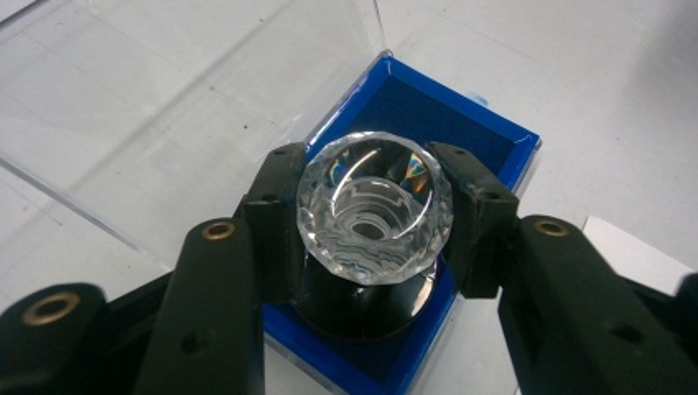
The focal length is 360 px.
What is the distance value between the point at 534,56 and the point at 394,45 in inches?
3.17

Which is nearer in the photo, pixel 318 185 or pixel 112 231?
pixel 318 185

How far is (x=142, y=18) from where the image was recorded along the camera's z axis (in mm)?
197

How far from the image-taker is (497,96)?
0.188m

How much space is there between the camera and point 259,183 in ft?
0.288

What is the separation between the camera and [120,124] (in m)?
0.169

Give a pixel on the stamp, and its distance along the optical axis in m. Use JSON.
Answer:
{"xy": [374, 211], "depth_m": 0.099}

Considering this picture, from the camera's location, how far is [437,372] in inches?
5.21

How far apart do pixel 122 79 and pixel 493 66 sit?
19.6 centimetres

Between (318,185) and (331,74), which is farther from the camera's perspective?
(331,74)

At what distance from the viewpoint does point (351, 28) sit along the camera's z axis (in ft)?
0.665

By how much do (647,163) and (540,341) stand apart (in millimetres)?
165

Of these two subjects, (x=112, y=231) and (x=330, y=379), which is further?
(x=112, y=231)

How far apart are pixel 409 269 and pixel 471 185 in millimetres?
26

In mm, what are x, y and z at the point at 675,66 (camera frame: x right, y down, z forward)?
(190, -76, 205)

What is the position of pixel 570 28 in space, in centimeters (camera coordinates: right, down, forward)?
(13.4, -10.2, 21.3)

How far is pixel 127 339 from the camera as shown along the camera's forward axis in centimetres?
6.4

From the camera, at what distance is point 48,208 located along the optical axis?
0.492ft
